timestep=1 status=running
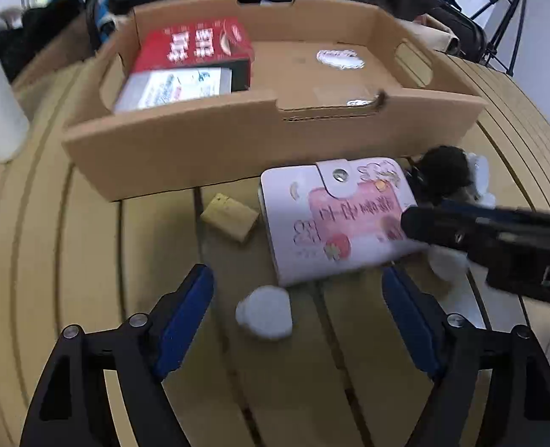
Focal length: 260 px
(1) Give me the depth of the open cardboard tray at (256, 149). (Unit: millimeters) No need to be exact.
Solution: About 150 mm
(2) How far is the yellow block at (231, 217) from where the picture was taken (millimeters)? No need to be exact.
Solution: About 158 mm
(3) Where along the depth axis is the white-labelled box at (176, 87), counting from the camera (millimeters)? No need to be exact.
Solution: About 149 mm
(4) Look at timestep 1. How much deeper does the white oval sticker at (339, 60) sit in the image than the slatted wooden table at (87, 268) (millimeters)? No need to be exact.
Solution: About 118 mm
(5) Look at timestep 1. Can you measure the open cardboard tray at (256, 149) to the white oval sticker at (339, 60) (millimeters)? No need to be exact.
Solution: About 200 mm
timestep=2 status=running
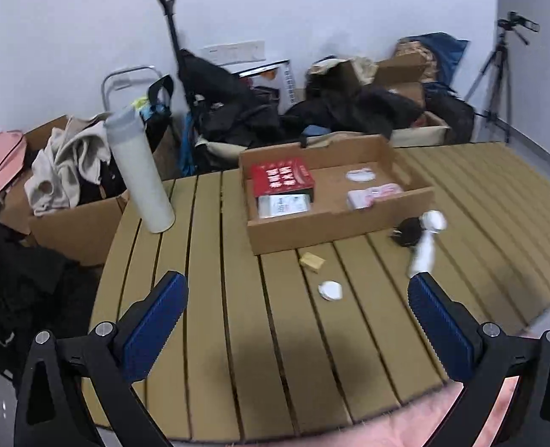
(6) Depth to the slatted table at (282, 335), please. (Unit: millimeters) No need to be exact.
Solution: About 299 mm
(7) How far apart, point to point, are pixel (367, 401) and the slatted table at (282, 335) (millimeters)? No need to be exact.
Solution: About 130 mm
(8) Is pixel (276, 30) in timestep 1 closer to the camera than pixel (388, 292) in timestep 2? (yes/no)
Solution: Yes
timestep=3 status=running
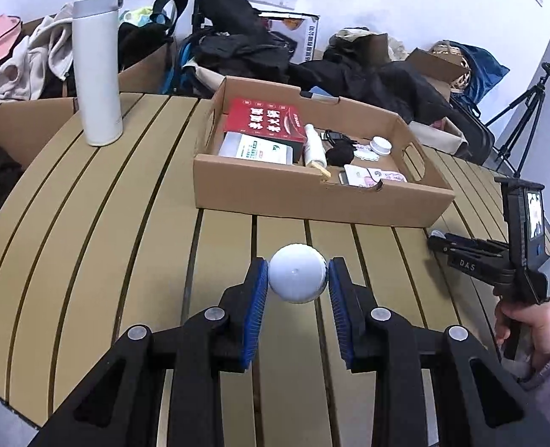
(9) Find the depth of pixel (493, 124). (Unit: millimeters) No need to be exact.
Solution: About 917 mm
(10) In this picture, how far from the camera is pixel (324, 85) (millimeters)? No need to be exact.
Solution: About 668 mm
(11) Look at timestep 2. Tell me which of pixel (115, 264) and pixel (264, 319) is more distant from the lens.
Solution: Pixel (115, 264)
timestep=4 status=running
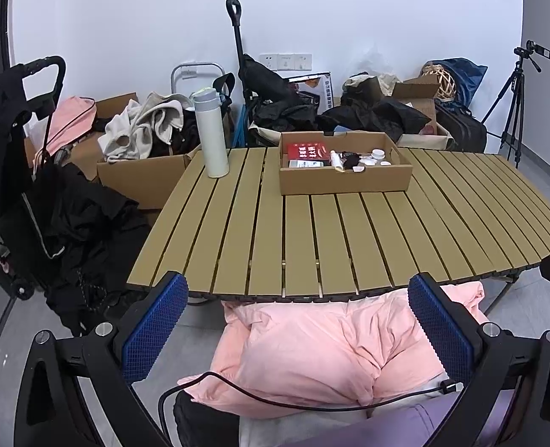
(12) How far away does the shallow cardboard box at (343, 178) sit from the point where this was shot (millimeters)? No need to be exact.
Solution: About 546 mm
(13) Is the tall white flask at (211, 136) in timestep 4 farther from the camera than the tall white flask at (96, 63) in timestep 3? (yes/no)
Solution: Yes
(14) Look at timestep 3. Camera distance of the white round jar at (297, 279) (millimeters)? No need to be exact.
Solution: About 111 mm
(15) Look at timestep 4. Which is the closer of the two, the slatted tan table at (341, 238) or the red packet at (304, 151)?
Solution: The slatted tan table
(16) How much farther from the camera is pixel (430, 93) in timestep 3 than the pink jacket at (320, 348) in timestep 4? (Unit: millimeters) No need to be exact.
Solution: 135 mm
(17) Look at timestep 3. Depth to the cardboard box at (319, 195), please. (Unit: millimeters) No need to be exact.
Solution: About 255 mm
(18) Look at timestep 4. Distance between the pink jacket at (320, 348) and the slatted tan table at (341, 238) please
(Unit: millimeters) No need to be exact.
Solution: About 225 mm
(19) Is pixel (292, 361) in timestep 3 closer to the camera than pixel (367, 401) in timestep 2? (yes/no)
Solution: Yes
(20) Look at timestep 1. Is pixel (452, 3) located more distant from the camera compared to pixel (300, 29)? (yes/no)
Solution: Yes
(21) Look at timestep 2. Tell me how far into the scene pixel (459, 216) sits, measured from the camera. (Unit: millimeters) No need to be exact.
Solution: About 406 mm
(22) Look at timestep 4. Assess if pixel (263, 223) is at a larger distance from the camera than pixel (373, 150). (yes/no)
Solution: No
